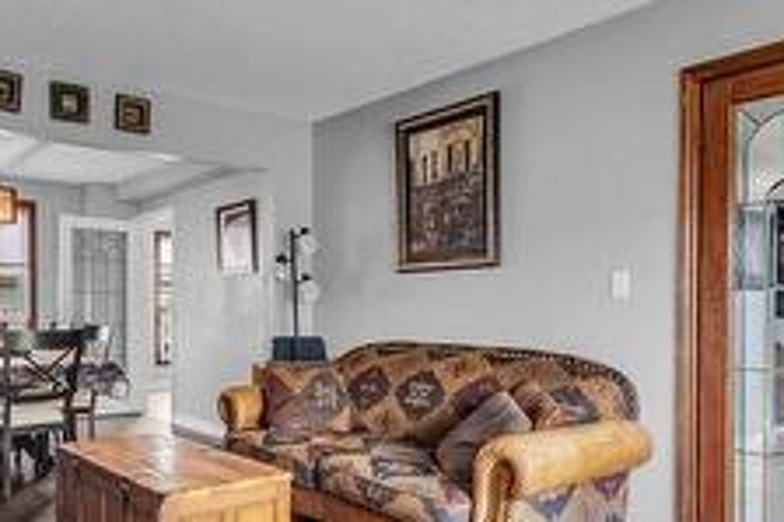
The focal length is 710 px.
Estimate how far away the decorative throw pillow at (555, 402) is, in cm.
289.1
